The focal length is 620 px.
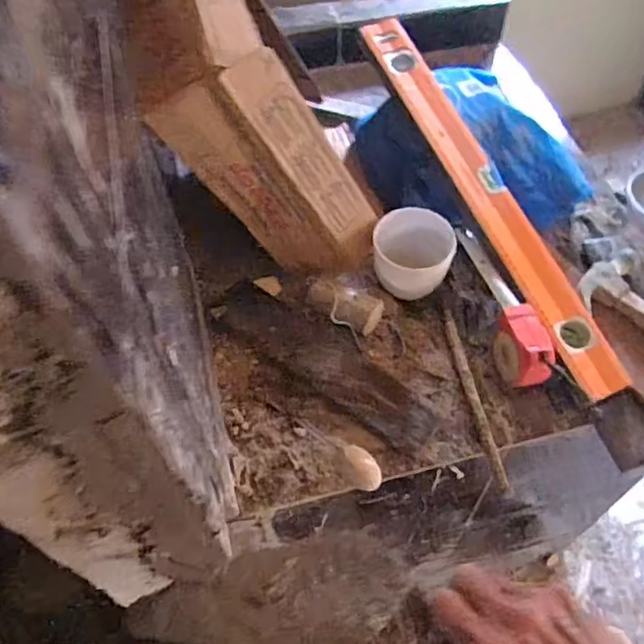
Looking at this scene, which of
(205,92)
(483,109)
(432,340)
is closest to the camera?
(205,92)

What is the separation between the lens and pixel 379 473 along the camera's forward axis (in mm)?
652

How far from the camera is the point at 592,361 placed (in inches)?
26.78

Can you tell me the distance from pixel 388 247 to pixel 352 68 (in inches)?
17.22

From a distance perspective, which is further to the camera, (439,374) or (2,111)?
(439,374)

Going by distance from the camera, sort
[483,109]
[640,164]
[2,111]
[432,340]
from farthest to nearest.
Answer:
[640,164], [483,109], [432,340], [2,111]

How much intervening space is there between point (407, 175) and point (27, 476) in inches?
25.63

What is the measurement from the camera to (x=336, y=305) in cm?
73.0

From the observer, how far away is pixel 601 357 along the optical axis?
2.240ft

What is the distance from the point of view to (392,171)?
0.844m

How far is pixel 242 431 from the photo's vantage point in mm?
663

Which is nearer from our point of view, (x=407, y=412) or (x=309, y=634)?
(x=309, y=634)

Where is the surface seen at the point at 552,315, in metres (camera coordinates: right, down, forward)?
(0.266, -0.008, 0.705)

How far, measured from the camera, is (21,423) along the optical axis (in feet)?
0.859

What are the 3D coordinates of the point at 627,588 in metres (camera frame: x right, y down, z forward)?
(0.641, 0.557, 1.279)

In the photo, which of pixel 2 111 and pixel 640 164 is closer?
pixel 2 111

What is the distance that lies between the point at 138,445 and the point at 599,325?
0.585 metres

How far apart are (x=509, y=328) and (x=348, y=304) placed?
7.23 inches

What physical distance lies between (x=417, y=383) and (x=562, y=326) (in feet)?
0.582

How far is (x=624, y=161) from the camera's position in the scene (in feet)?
6.562

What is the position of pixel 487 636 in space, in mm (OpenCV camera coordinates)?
(91, 173, 339)

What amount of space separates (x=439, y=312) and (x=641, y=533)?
0.940 meters

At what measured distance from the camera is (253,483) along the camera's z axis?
2.062ft
